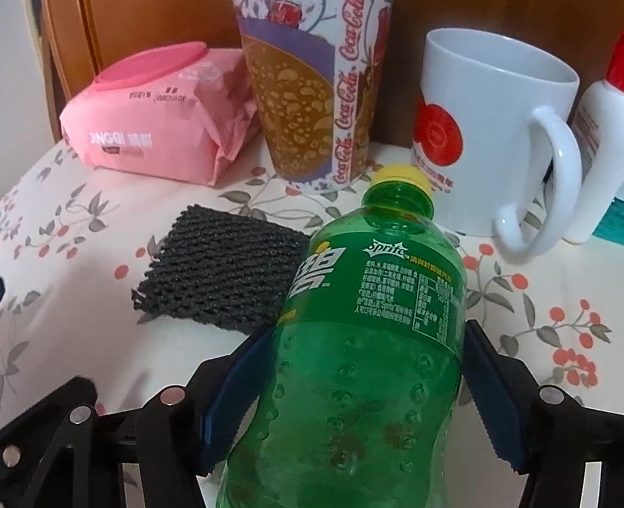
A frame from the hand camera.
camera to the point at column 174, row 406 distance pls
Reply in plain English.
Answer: The camera is separated from the point at column 174, row 406 by 2.9 inches.
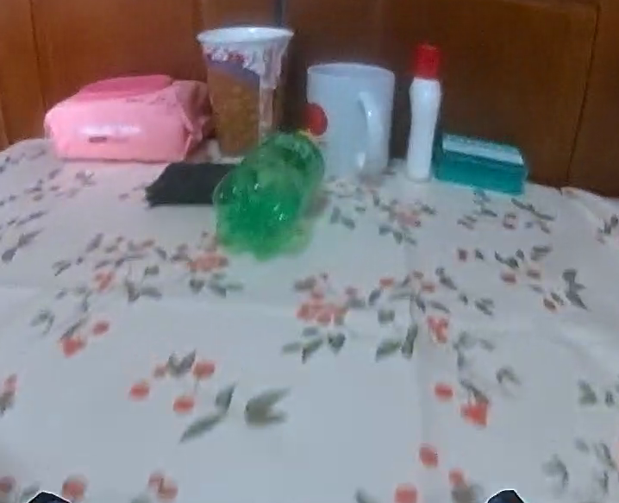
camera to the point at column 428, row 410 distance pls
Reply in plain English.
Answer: The camera is separated from the point at column 428, row 410 by 10.0 inches.
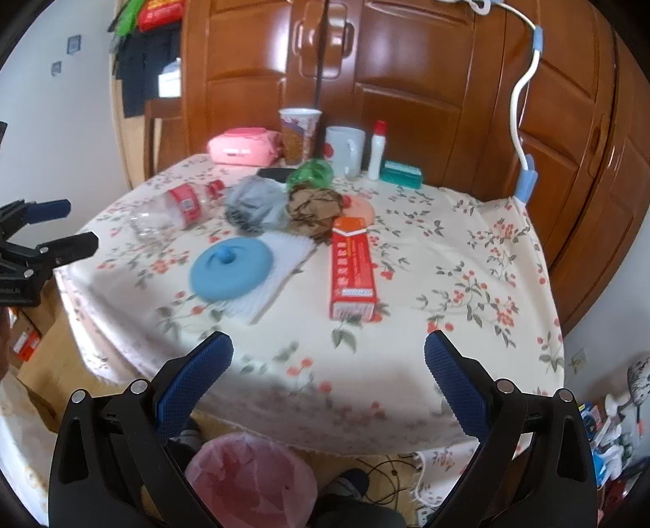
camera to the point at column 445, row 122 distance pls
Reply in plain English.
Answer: The camera is separated from the point at column 445, row 122 by 17.4 inches.
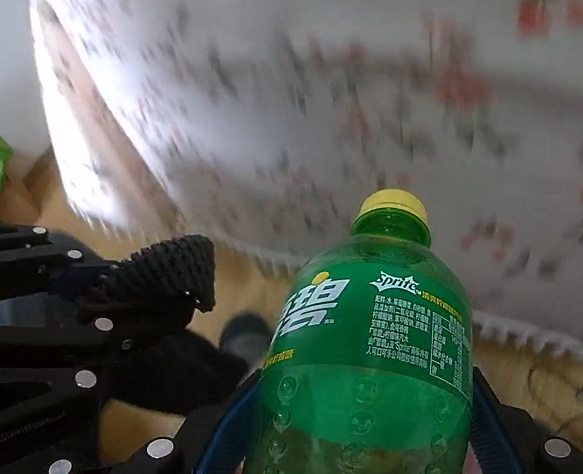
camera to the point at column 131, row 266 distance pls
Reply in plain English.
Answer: The camera is separated from the point at column 131, row 266 by 5.7 inches.
